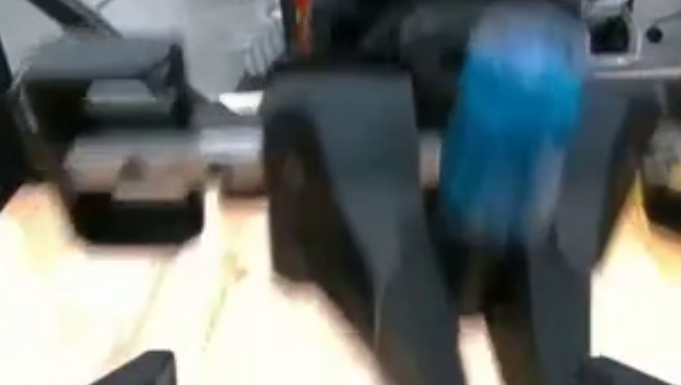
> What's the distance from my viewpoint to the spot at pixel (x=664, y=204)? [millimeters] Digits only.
195
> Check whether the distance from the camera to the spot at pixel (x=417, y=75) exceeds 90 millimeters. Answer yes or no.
Yes
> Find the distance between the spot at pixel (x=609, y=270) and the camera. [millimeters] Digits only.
480
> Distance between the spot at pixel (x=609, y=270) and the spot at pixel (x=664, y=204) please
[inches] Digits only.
11.9
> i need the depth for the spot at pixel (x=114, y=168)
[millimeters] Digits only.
176
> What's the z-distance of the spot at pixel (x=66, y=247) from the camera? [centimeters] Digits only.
56.5
